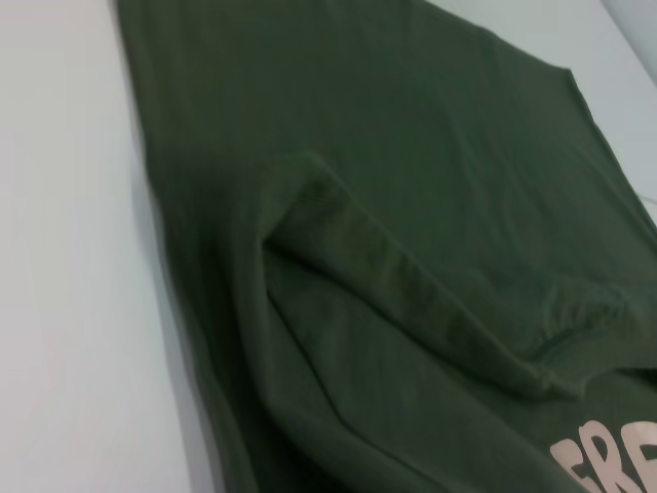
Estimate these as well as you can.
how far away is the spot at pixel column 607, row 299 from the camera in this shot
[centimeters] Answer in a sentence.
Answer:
The camera sees the spot at pixel column 607, row 299 at a depth of 43.8 centimeters.
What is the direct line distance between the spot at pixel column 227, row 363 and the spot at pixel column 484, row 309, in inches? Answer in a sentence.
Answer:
The distance from the spot at pixel column 227, row 363 to the spot at pixel column 484, row 309 is 6.5 inches.
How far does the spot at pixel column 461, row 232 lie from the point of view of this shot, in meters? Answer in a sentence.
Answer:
Relative to the camera, the spot at pixel column 461, row 232 sits at a depth of 0.374 meters.
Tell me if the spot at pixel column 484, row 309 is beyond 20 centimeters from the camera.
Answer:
yes
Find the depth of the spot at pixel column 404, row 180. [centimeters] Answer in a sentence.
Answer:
Measured from the camera, the spot at pixel column 404, row 180 is 36.6 centimeters away.
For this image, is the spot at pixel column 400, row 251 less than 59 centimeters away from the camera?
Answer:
yes
